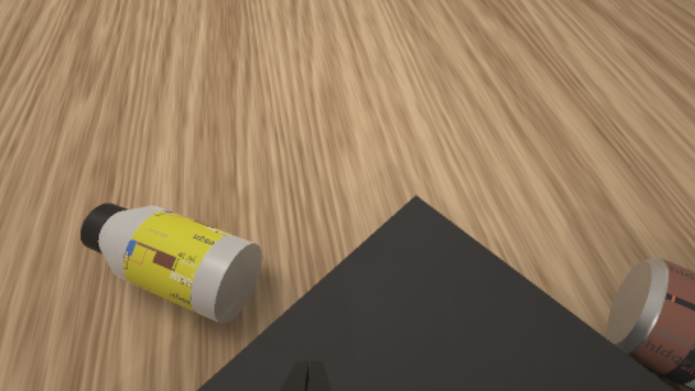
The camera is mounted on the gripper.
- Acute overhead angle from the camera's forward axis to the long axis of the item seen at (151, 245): 64°
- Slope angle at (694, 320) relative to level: 23°
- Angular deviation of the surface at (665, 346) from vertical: 32°
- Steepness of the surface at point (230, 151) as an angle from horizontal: 0°
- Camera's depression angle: 55°
